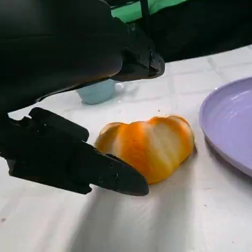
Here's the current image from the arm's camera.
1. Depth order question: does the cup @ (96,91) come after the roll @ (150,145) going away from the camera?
yes
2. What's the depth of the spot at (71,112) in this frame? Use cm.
The camera is 36.7cm from the spot at (71,112).
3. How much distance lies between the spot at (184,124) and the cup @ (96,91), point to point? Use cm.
It comes to 19.5cm.
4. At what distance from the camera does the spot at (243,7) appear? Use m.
I'd say 0.617m.
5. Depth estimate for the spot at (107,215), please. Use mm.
The depth is 177mm.
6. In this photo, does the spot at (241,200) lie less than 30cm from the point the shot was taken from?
yes
